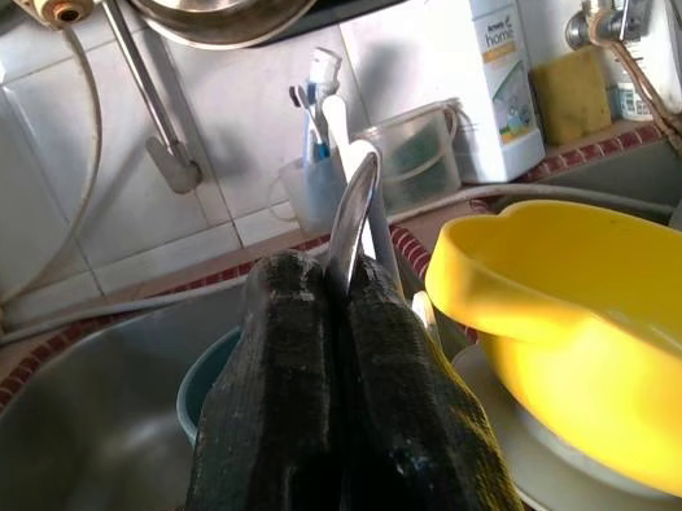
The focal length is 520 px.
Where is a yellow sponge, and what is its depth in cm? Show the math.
Position in the image: (571, 92)
Edges: (564, 56), (580, 138)
Size in pixels = sqrt((580 - 564)^2 + (138 - 56)^2) = 84 px
True size: about 9.1 cm
Depth = focal length * true size / size in pixels = 520 * 9.1 / 84 = 56.3 cm
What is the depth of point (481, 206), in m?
0.495
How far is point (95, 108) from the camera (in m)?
0.527
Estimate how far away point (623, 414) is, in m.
0.127
